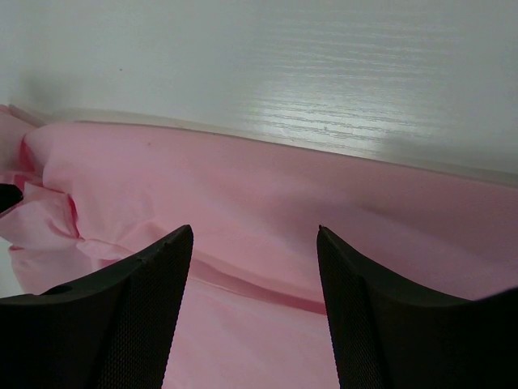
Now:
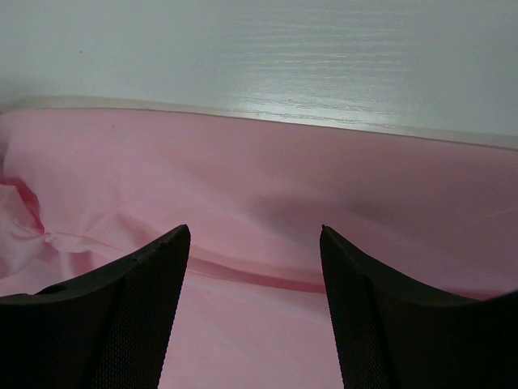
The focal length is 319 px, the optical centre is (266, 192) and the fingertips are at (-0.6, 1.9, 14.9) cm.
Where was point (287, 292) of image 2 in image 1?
[313, 314]
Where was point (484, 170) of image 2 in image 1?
out of view
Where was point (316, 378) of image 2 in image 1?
out of view
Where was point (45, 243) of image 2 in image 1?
[75, 248]
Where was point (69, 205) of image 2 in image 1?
[103, 214]
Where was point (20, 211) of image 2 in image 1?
[58, 217]
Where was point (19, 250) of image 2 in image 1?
[50, 254]
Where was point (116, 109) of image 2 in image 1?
[153, 127]
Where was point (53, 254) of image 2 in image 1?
[84, 259]
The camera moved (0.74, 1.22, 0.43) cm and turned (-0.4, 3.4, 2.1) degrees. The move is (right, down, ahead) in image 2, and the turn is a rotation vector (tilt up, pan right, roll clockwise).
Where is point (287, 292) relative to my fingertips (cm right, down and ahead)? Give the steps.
Same point in image 1: (313, 314)
Lens distortion: small
Corrected for the turn = (313, 314) rotated by (0.4, -3.4, -2.1) degrees = (298, 309)
Disparity in y = 309 - 292 = 17 px
Pixels from centre = 309 - 192 = 117 px
Depth = (focal length * move down - pixels from centre * move ahead) / disparity = (319 * 1.22 - 117 * 0.43) / 17 = (389.18 - 50.31) / 17 = 338.87 / 17 = 19.9 cm
Right of the camera = (x - centre x) * depth / focal length = (287 - 266) * 19.9 / 319 = 1.3 cm
Down from the camera = (y - centre y) * depth / focal length = (292 - 192) * 19.9 / 319 = 6.2 cm
Offset = (right, down, depth) - fingertips = (1.3, 6.2, 19.9) - (-0.6, 1.9, 14.9) = (1.9, 4.3, 5.0) cm
Is that point where the fingertips would close? no
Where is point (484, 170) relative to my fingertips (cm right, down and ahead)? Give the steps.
Same point in image 1: out of view, so can't triangulate
Estimated depth ≈ 13.1 cm
Right of the camera = (x - centre x) * depth / focal length = (484 - 266) * 13.1 / 319 = 9.0 cm
Down from the camera = (y - centre y) * depth / focal length = (170 - 192) * 13.1 / 319 = -0.9 cm
Offset = (right, down, depth) - fingertips = (9.0, -0.9, 13.1) - (-0.6, 1.9, 14.9) = (9.6, -2.8, -1.8) cm
Is that point where the fingertips would close? no
